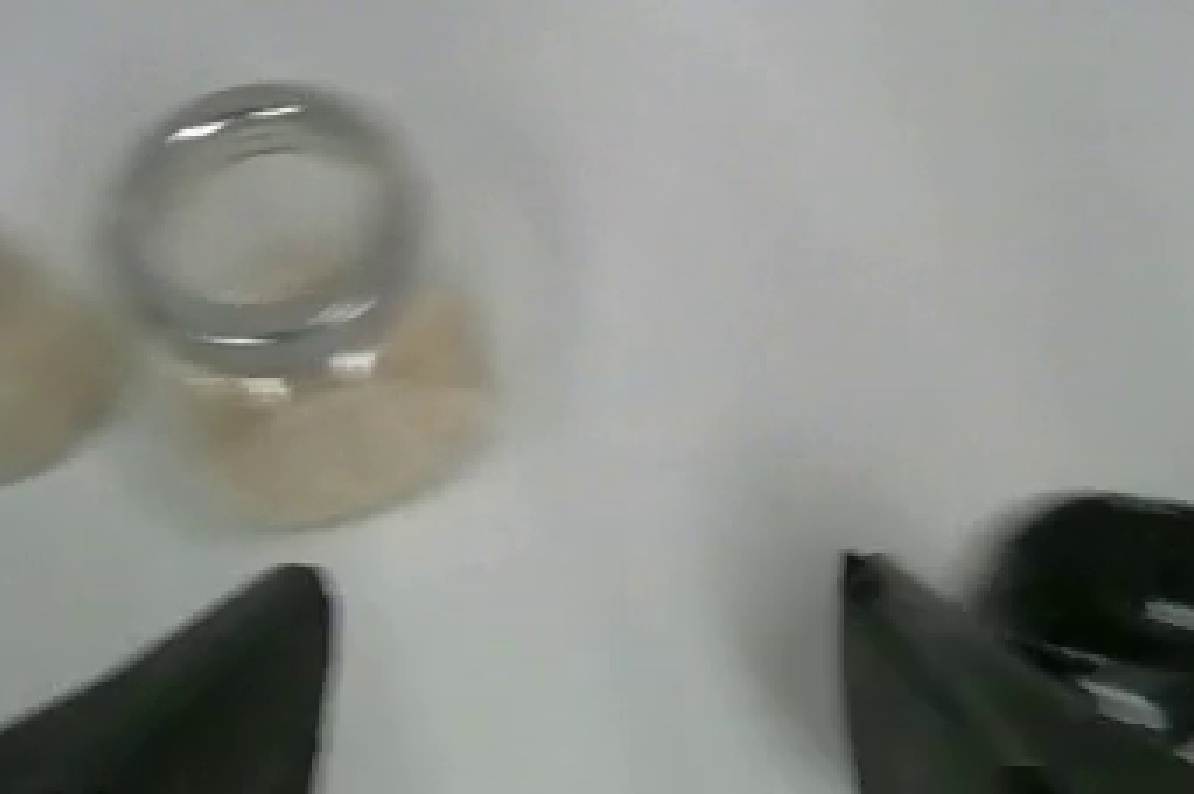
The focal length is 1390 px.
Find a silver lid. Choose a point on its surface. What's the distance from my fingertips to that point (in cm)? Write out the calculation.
Where the fingertips would meet: at (584, 591), depth ≈ 14.9 cm
Silver lid: at (334, 316), depth ≈ 28.7 cm
Ahead = object depth - fingertip depth = 28.7 - 14.9 = 13.8 cm
Right of the fingertips ≈ -5.7 cm
Down from the fingertips ≈ -3.9 cm
Distance = sqrt(ahead^2 + right^2 + down^2) = sqrt(13.8^2 + (-5.7)^2 + (-3.9)^2) = 15.4 cm
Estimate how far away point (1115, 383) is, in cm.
39.8
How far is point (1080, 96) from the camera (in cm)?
43.9
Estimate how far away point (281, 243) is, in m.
0.297
